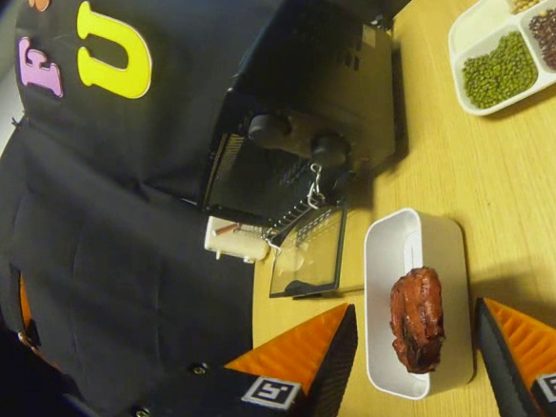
Could you estimate how far pixel (410, 124) is from the camera in centimetres? A rough figure will do. Use a full sentence.
In this image, the depth of pixel (410, 124) is roughly 28 cm.
What's the depth to pixel (193, 249) in centimetres? A rough figure will do. Use a full sentence.
Pixel (193, 249) sits 118 cm from the camera.
Camera-to-pixel (542, 213) range in centimetres? A rough figure will do. Use a full sentence.
The camera sees pixel (542, 213) at a depth of 13 cm.
Tell me the distance from the viewpoint to pixel (527, 173). [centimetres] A rough figure will do. Use a full sentence.
The scene depth at pixel (527, 173) is 14 cm.
In this picture, how far from the camera is pixel (546, 245) in centimetres? A rough figure will do. Use a full sentence.
The scene depth at pixel (546, 245) is 12 cm.
